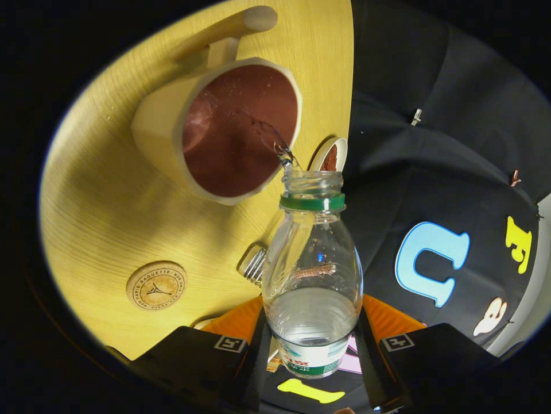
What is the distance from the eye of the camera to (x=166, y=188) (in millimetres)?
135

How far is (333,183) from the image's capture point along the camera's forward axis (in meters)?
0.085

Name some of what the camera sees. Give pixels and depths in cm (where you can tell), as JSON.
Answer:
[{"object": "ribbed bottle cap", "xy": [252, 265]}, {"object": "clear plastic bottle", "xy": [312, 275]}, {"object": "yellow wooden table", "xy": [114, 213]}, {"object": "black cloth wall", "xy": [447, 172], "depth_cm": 58.1}, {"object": "cream mug", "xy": [217, 132]}, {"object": "round cork coaster", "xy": [155, 286]}]

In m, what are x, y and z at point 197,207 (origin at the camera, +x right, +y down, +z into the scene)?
(-0.079, 0.000, 0.179)

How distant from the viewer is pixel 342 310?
81 millimetres

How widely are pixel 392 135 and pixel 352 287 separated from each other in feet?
3.064

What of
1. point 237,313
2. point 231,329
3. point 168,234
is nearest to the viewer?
point 231,329

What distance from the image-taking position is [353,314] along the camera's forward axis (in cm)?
8.3

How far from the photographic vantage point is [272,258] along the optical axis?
3.76 inches

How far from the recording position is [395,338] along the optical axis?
52mm

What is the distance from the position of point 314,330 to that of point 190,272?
0.166 m

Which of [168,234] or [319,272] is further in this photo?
[168,234]

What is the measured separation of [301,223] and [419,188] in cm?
74.8

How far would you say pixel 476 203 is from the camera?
462mm

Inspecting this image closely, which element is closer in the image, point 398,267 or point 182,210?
point 182,210

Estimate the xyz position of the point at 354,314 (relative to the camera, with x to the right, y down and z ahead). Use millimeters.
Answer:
(42, 71, 83)

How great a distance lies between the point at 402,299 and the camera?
0.414 m

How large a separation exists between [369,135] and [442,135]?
1.342 ft
